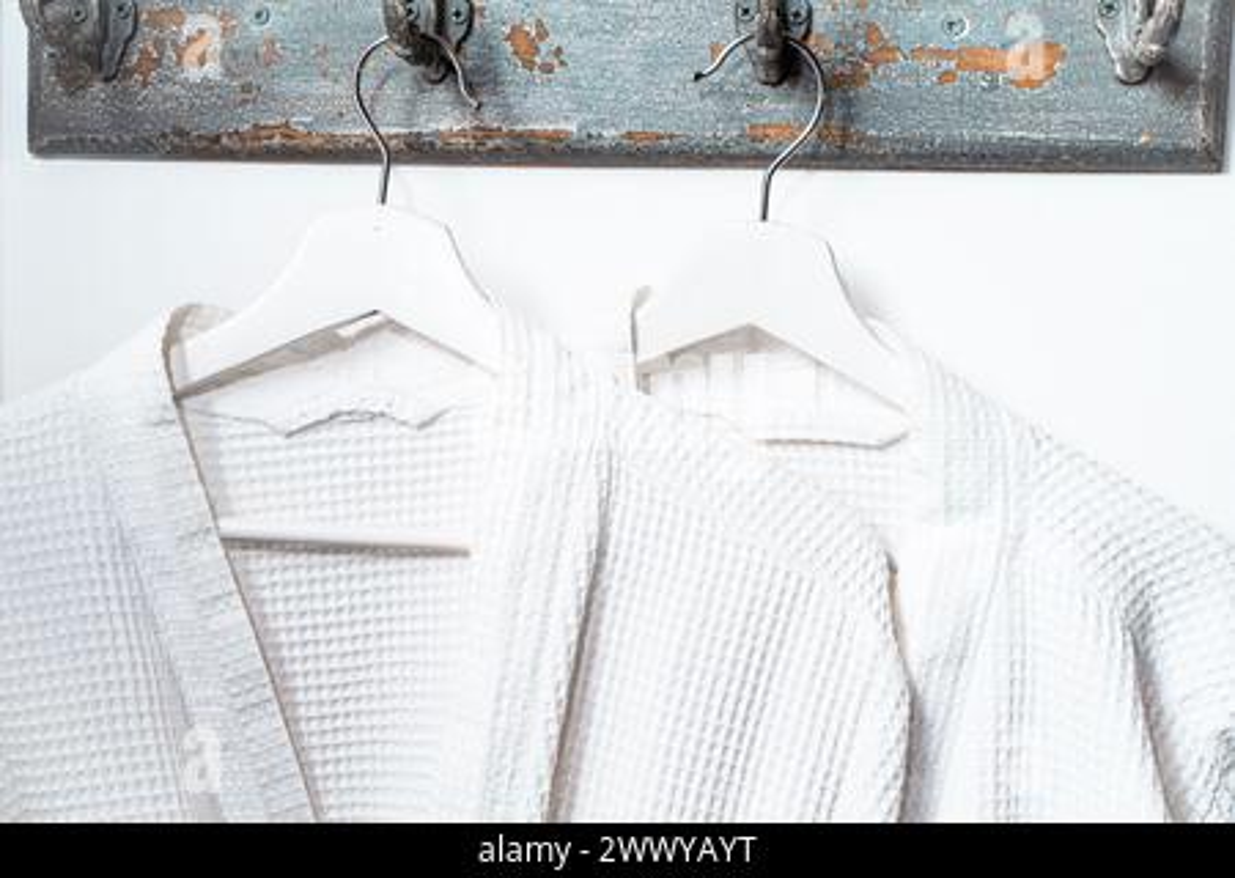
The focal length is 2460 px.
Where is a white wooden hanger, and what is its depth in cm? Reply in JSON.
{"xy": [352, 294], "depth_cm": 113.0}
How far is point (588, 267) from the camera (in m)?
1.217
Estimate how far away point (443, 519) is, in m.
1.142
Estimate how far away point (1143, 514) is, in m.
1.096
